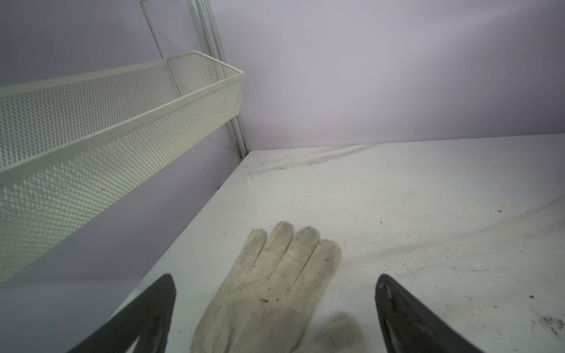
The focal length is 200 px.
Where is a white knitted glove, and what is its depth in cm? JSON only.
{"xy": [256, 318], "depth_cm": 18.9}
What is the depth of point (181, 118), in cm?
19.8
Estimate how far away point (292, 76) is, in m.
0.445
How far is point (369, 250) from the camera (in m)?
0.228
